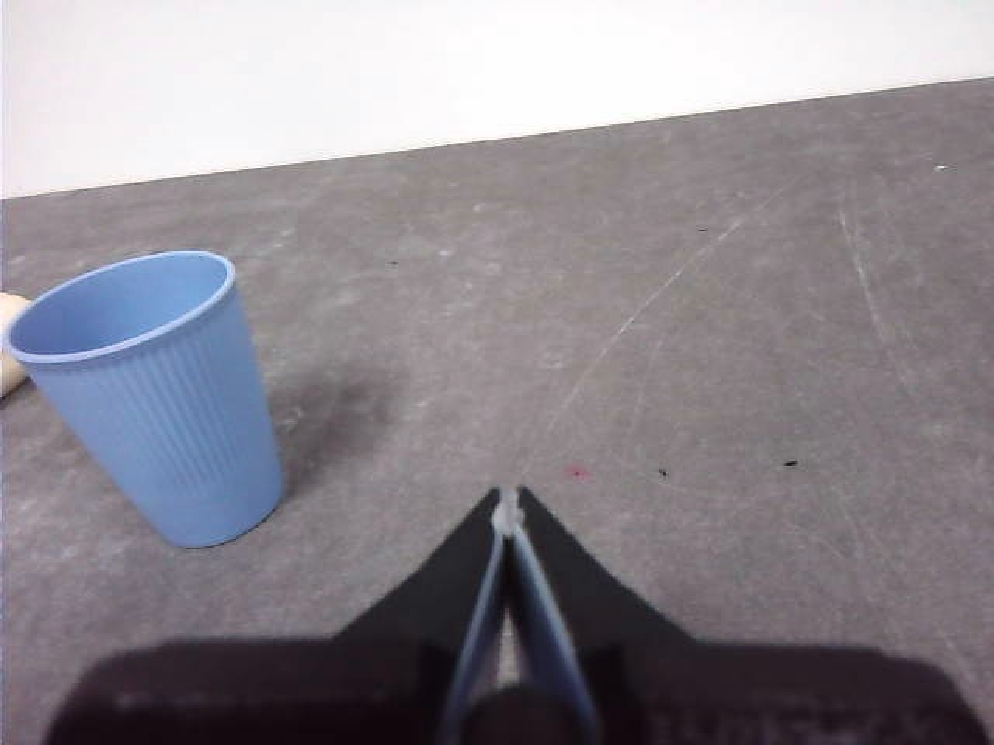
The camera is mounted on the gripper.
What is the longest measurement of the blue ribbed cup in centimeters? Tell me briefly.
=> About 11.9 cm.
